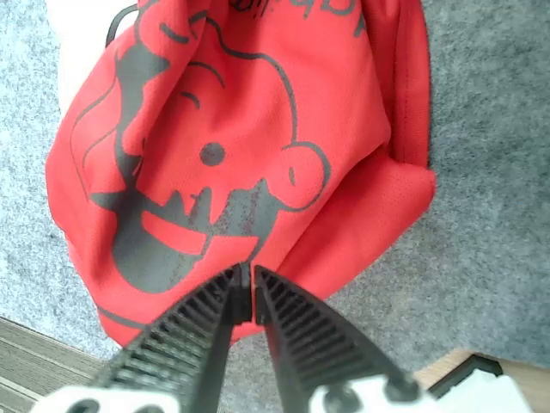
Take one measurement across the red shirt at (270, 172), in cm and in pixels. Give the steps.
Real size ≈ 18.5 cm
Endpoints: (45, 172), (433, 172)
Apparent size = 433 − 45 = 388 px
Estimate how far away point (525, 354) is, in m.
0.199
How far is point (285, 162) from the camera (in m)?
0.152
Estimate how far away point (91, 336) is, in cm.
27.8
